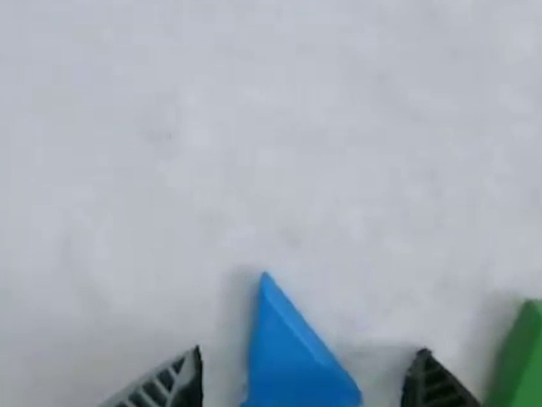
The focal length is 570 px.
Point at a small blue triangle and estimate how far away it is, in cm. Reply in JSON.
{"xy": [304, 392], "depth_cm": 11.5}
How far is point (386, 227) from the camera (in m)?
0.11
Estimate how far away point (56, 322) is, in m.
0.12
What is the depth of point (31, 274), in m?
0.12
